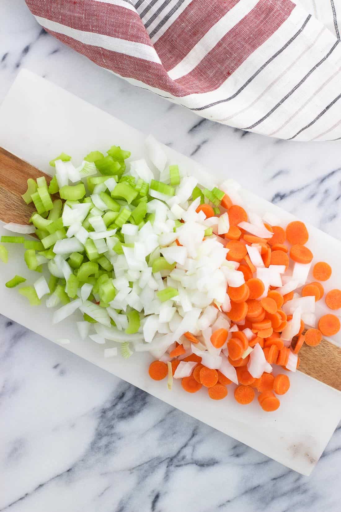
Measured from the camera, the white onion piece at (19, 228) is 21 inches away.
